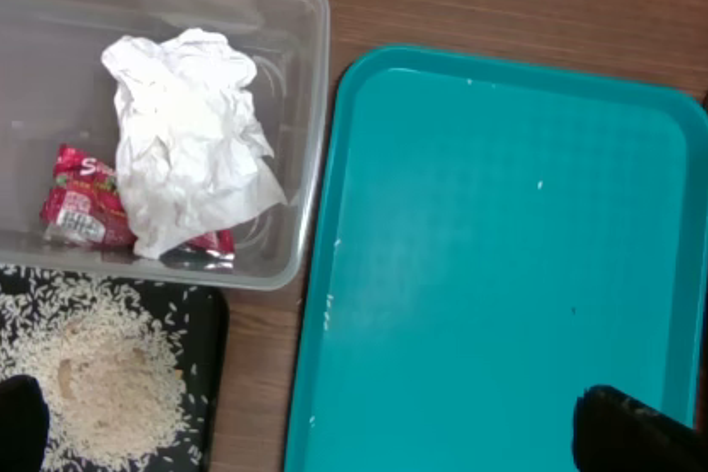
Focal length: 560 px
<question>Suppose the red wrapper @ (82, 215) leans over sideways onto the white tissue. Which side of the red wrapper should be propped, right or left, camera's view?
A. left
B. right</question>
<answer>B.</answer>
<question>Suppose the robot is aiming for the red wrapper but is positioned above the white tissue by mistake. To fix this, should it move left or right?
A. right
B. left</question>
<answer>B.</answer>
